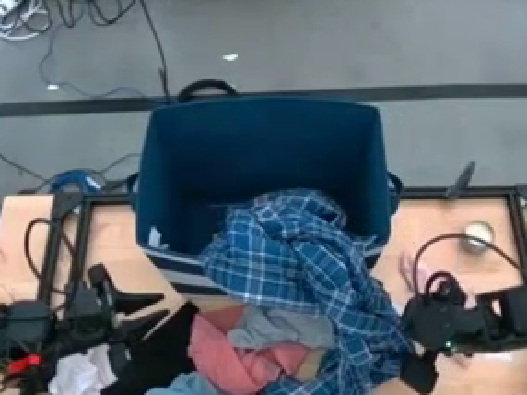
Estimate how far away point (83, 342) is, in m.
0.868
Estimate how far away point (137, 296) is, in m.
0.908
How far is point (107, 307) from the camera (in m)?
0.892
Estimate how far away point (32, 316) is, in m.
0.792
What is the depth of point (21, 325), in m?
0.786
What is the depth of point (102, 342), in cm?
88.0
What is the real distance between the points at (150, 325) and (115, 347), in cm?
6.8
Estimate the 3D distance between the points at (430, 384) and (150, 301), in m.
0.450
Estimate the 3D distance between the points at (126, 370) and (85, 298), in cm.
11.7
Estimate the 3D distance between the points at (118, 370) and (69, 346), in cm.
9.3
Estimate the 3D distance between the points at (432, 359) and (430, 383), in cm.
3.8
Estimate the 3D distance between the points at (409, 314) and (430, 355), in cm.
8.5
